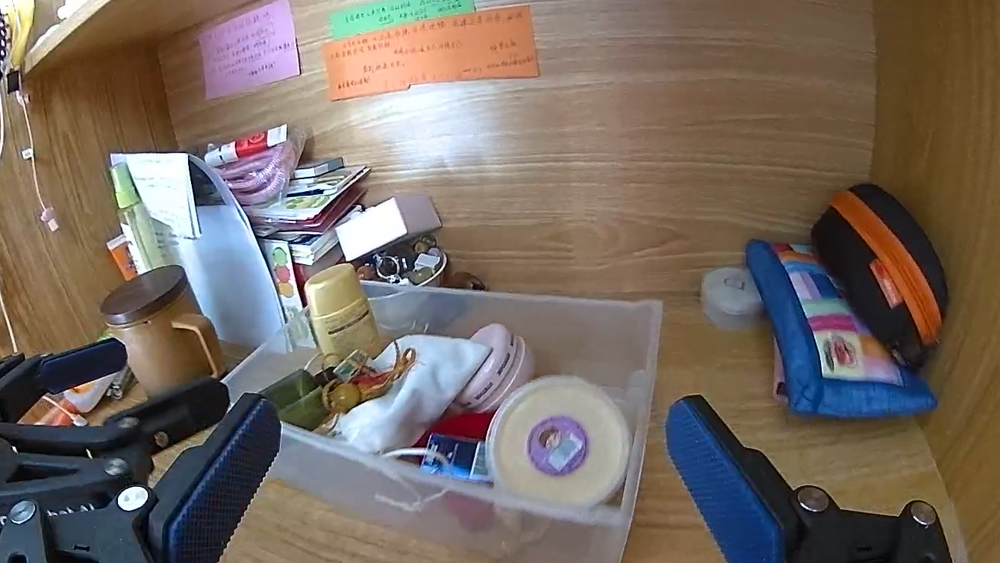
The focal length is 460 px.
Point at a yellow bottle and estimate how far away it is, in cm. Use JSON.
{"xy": [340, 308], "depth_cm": 31.9}
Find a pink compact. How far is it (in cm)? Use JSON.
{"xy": [501, 366], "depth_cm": 28.3}
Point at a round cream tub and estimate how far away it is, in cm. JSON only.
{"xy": [560, 444], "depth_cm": 20.1}
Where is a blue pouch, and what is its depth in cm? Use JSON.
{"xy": [836, 332], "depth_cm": 23.4}
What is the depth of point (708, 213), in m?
0.379
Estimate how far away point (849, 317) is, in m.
0.239
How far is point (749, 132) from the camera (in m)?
0.334
